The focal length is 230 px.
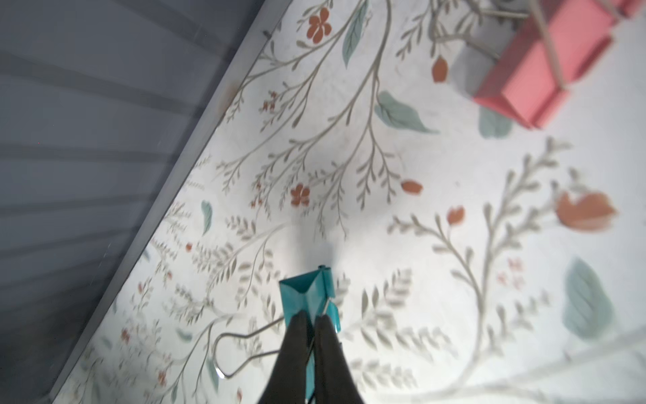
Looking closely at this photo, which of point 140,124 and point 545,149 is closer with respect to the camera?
point 545,149

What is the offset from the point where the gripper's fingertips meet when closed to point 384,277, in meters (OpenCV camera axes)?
(0.038, -0.010, 0.030)

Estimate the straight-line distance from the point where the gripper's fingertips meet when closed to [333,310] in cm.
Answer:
2.3

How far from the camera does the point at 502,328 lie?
103 mm

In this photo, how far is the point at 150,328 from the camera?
246mm

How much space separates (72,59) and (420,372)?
9.83 inches

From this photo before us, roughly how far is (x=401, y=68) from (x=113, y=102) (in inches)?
7.32

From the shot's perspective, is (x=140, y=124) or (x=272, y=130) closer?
(x=272, y=130)

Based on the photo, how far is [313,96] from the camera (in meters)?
0.134

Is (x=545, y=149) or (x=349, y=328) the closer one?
(x=545, y=149)

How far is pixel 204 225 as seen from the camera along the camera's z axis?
0.189 m

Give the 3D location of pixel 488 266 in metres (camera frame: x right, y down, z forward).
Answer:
(0.080, 0.029, 0.103)

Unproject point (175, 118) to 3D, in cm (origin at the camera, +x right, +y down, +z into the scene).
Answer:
(-11.9, -6.4, 19.6)

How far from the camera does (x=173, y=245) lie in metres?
0.212

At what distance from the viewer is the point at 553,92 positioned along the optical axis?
8.3cm

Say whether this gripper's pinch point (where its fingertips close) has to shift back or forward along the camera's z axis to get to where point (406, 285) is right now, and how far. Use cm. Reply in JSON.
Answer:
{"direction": "forward", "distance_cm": 2.5}

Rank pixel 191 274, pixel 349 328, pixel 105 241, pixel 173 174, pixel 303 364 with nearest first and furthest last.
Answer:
1. pixel 303 364
2. pixel 349 328
3. pixel 191 274
4. pixel 173 174
5. pixel 105 241

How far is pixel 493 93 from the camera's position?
3.33 inches

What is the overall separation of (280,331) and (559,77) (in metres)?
0.189

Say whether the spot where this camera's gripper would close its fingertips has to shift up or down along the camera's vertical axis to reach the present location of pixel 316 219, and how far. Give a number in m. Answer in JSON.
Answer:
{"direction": "up", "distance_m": 0.038}

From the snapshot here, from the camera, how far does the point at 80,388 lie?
0.361 metres

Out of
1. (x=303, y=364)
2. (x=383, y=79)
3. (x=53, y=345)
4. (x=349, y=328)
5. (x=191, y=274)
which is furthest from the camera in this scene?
(x=53, y=345)

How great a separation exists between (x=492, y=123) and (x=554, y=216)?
0.140 feet

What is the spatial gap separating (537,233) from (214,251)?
0.199m

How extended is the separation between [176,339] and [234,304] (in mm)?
99

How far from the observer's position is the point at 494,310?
103mm

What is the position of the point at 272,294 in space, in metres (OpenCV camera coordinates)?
(-0.029, 0.064, 0.163)
